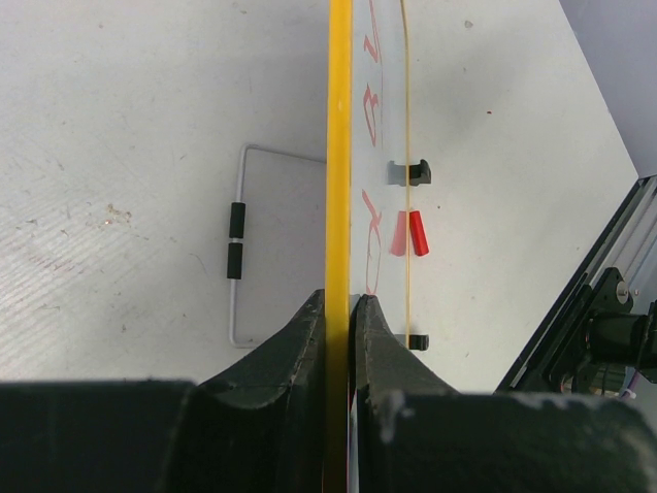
Input: What distance separates point x=274, y=27 from the camera, in centimeters? A rough figure will do.
Output: 36 centimeters.
Input: Is the distance from the camera to point x=48, y=233 smaller than the distance from the camera to point x=296, y=128?
Output: Yep.
Input: At what distance from the camera does point x=555, y=220 appear, in centimeters? A rough figure will do.
Output: 52 centimeters.
